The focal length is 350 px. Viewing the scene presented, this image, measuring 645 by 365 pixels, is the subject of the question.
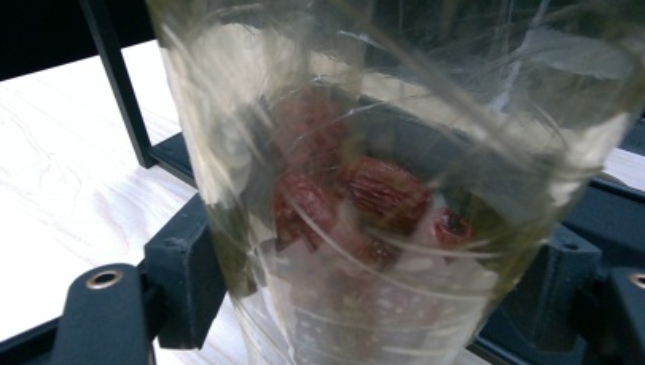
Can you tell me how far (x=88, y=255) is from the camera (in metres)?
0.206

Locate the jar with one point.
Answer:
(383, 188)

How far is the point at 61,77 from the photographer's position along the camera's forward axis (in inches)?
14.89

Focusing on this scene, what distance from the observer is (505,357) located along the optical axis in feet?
0.557

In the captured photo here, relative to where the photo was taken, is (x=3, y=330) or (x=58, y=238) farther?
(x=58, y=238)

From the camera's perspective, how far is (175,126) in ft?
1.041

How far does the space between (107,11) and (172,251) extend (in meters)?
0.206

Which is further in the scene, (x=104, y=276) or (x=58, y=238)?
(x=58, y=238)

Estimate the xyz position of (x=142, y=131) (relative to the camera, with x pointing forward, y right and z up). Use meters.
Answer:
(0.252, -0.132, 0.037)

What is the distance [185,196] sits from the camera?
25.0 cm

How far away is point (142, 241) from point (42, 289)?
54 mm

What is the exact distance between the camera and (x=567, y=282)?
68 mm

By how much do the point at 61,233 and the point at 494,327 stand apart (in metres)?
0.263

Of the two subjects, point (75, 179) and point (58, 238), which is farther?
point (75, 179)

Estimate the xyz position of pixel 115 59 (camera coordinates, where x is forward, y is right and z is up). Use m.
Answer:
(0.217, -0.131, 0.078)

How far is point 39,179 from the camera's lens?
0.254m

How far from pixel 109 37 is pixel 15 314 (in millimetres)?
163

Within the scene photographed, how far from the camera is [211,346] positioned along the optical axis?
172 mm
